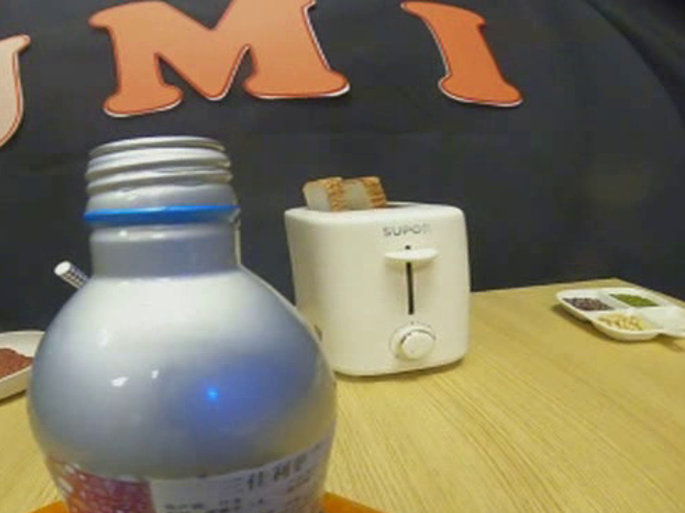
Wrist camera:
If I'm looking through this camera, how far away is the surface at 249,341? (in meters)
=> About 0.081 m.
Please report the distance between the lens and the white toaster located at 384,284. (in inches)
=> About 13.9 in.
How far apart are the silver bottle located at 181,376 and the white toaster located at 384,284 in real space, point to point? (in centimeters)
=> About 28.9 cm.
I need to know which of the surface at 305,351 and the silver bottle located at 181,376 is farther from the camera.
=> The surface at 305,351.
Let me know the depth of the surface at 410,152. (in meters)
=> About 0.702 m.
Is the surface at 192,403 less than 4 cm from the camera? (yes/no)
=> No.
